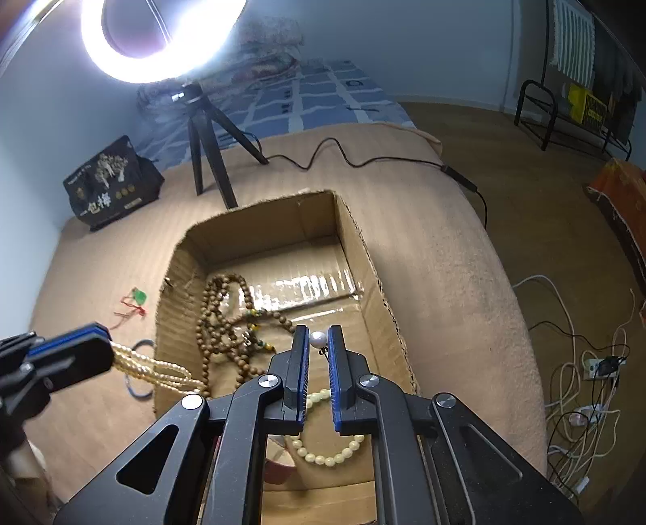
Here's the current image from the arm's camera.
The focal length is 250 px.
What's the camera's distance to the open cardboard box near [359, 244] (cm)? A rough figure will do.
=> Depth: 19 cm.
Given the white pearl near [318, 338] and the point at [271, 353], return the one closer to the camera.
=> The white pearl near [318, 338] is in front.
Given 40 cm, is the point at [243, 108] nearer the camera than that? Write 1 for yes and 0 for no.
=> 0
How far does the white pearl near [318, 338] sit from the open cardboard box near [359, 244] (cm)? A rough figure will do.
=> approx 9 cm
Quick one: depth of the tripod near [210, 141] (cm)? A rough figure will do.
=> I'd estimate 27 cm.
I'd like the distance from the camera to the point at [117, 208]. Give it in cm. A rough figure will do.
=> The camera is 38 cm from the point at [117, 208].
